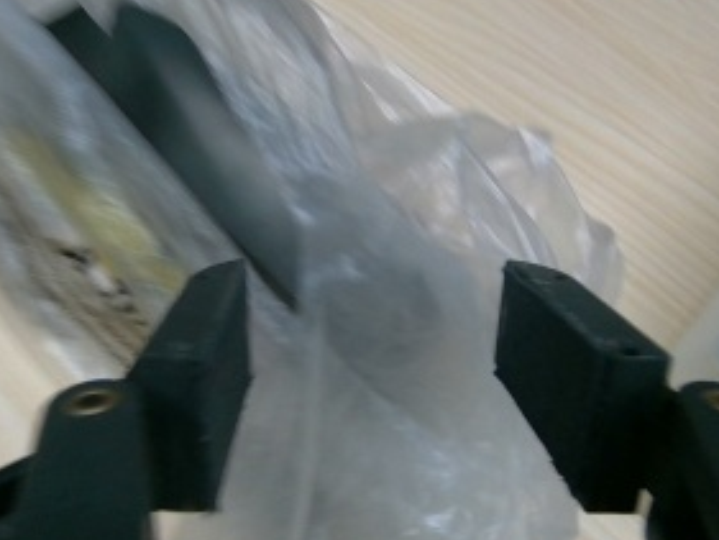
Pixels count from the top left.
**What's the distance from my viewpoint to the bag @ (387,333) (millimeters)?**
224 millimeters.

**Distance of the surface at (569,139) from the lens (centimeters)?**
28.8 centimeters.

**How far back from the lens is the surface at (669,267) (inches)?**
10.4 inches.

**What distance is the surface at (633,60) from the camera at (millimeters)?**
319 millimeters.

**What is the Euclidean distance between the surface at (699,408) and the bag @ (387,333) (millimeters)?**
159 millimeters.

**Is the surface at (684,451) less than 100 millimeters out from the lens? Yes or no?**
Yes.

